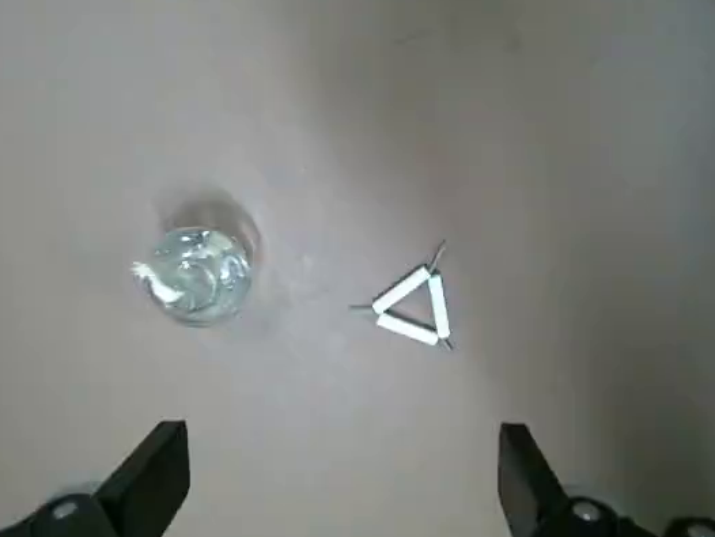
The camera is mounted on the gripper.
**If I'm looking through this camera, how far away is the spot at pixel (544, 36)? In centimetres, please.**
38.7 cm

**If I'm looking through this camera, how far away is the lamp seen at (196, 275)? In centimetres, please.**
38.1 cm

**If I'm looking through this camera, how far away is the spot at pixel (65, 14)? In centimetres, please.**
37.8 cm

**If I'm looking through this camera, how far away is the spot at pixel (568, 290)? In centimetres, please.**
45.0 cm

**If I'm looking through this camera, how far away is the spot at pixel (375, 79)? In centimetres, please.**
39.5 cm

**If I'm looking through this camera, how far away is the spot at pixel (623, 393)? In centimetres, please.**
48.2 cm

